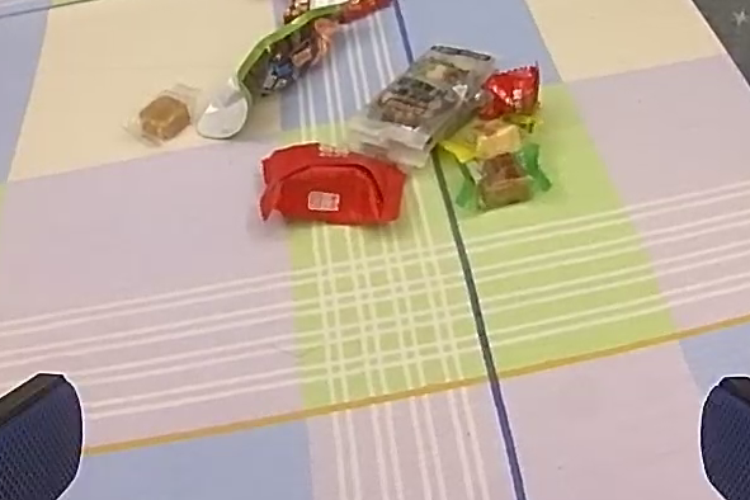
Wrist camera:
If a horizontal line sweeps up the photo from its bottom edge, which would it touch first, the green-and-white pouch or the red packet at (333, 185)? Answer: the red packet
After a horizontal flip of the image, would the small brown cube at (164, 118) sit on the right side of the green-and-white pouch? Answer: yes
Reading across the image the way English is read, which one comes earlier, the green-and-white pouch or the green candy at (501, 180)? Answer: the green-and-white pouch
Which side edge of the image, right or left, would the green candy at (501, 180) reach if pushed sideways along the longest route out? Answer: left
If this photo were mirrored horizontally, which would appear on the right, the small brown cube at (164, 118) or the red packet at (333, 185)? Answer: the small brown cube
